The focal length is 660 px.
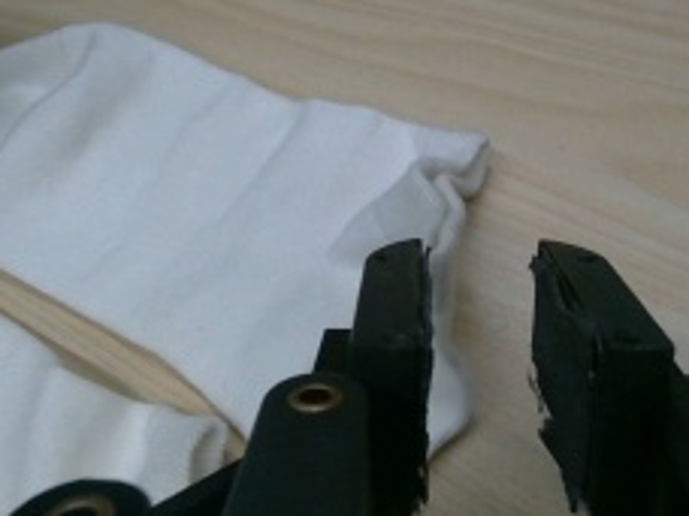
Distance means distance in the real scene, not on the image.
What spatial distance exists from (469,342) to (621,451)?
7.3 centimetres

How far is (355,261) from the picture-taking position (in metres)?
0.155

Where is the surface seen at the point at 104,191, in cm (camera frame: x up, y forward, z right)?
(1.9, 19.2, -6.6)

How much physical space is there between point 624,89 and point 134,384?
14.4 centimetres

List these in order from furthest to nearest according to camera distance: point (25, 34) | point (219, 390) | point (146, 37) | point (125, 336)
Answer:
point (25, 34) > point (146, 37) > point (125, 336) > point (219, 390)

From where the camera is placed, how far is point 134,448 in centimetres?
13.8

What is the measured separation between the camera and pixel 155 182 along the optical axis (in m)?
0.190

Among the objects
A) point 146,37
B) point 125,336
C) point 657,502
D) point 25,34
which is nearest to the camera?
point 657,502

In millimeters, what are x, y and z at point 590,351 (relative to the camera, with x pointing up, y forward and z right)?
(-10, 70, 27)

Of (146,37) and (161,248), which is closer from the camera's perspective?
(161,248)

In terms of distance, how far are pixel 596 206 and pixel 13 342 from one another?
0.144 meters

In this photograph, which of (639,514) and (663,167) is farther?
(663,167)

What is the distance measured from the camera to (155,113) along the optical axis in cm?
20.3

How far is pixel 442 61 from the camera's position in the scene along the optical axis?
0.190m

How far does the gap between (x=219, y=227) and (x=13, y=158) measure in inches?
2.81

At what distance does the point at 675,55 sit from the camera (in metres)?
0.171

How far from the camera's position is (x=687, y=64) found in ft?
0.553

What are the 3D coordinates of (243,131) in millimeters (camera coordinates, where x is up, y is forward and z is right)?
(36, 190, -28)

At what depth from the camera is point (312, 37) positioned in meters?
0.208

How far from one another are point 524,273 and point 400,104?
2.55 inches

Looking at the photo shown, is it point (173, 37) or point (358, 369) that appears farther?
point (173, 37)

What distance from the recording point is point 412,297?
85 millimetres
